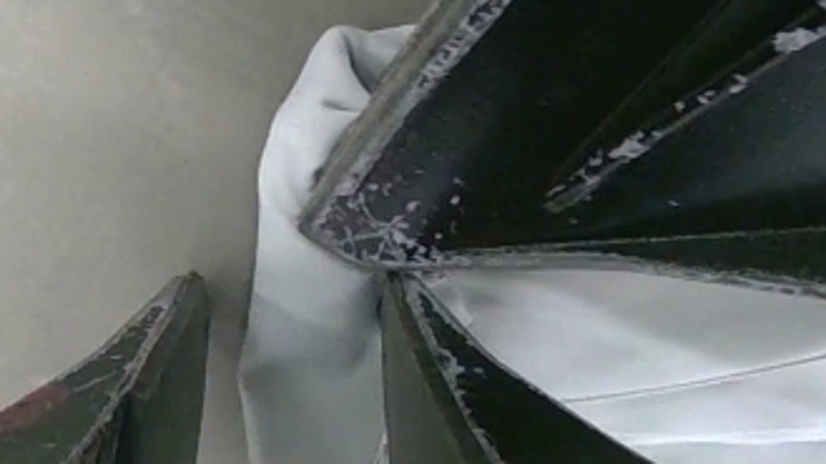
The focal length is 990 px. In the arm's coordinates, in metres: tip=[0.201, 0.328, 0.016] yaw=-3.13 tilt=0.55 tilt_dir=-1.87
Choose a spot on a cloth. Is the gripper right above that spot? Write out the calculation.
Cloth: at (756, 392)
Where the gripper would land: (292, 289)
Gap right in the picture: about 0.081 m
Gap up in the picture: about -0.025 m
Picture right, in the arm's axes = (cos(yaw), sin(yaw)) = (cos(-3.13), sin(-3.13)) = (-1.000, -0.012)
Picture up, in the arm's axes = (-sin(yaw), cos(yaw)) = (0.012, -1.000)
Move = gap right * picture right + gap up * picture up = 0.081 * (-1.000, -0.012) + (-0.025) * (0.012, -1.000) = (-0.081, 0.024) m
Goal = tip + move = (0.201, 0.328) + (-0.081, 0.024) = (0.120, 0.352) m
Distance to move = sqrt((-0.081)^2 + 0.024^2) = 0.084 m
Lined up (within 0.02 m)? 0.084 >= 0.02, so no
